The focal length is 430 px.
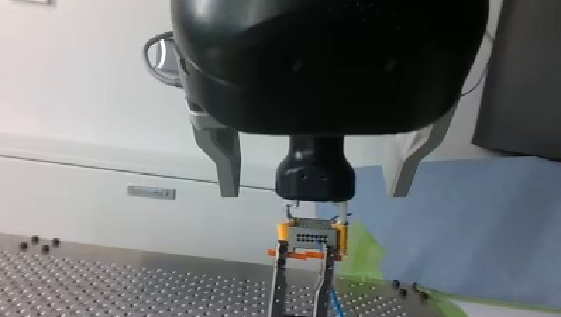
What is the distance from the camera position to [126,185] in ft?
3.511

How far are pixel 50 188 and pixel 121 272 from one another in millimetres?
638

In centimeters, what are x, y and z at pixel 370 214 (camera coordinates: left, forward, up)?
(-20.3, 96.7, -12.8)

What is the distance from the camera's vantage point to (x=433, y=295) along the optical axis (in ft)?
2.006

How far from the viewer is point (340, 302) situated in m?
0.546

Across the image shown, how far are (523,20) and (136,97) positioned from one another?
43.20 inches

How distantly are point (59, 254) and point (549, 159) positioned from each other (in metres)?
1.087

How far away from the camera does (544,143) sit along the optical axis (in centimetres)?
108.2

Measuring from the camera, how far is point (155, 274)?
555 millimetres

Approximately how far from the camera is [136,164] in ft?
3.580

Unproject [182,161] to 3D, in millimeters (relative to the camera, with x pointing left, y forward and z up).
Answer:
(274, 1198, -8)

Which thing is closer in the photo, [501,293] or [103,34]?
[501,293]

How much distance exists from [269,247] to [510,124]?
73.0cm

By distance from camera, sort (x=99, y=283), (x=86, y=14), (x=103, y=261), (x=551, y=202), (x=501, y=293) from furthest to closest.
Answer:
1. (x=86, y=14)
2. (x=551, y=202)
3. (x=501, y=293)
4. (x=103, y=261)
5. (x=99, y=283)

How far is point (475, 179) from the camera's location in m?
1.029

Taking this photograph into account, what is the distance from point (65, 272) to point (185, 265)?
0.492 feet

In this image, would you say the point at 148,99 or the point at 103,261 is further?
the point at 148,99

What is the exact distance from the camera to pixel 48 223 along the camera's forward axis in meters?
1.071

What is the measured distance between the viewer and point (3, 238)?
0.600 m

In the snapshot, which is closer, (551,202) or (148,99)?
(551,202)

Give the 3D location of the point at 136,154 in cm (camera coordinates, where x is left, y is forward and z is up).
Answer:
(40.6, 120.5, 1.2)

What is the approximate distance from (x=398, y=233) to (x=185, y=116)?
0.712 metres

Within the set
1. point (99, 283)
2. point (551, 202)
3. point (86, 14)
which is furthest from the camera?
point (86, 14)
